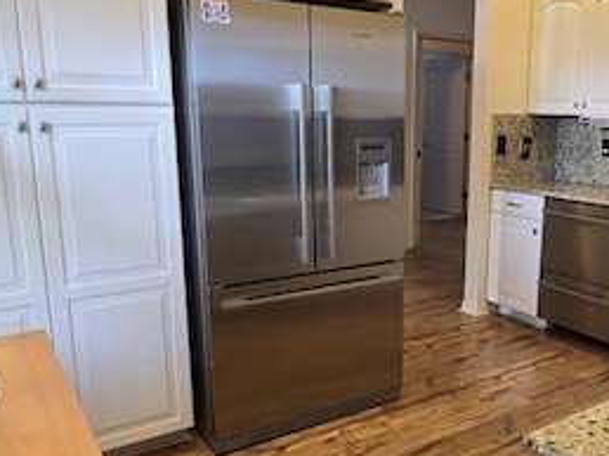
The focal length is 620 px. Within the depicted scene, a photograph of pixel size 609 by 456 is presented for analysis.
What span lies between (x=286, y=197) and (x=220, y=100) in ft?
1.49

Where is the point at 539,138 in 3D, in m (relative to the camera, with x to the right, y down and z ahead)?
(1.67, -0.63, 4.13)

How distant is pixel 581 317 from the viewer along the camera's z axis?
348 centimetres

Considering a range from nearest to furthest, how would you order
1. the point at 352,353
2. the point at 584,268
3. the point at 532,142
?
the point at 352,353
the point at 584,268
the point at 532,142

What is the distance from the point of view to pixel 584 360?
3.37 metres

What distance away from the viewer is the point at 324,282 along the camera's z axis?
2739mm

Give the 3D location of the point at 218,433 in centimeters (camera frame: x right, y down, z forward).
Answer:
(-33, 85, 264)

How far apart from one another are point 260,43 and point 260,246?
0.79 metres

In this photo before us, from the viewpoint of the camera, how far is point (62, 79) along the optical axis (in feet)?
7.58

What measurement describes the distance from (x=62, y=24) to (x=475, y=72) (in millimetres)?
2636

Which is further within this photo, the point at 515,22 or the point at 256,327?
the point at 515,22

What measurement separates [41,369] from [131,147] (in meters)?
1.03

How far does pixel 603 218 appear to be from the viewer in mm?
3290

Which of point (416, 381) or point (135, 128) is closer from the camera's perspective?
point (135, 128)

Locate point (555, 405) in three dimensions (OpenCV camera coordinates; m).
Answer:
(1.25, 0.87, 2.86)

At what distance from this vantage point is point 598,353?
3448mm

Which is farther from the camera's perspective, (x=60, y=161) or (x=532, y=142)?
(x=532, y=142)

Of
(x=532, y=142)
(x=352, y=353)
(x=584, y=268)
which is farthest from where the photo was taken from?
(x=532, y=142)

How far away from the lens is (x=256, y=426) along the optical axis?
269 cm

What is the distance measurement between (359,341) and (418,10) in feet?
14.5

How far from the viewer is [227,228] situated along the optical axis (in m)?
2.52

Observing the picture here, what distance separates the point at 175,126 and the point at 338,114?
2.12 feet

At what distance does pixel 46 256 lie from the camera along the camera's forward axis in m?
2.37
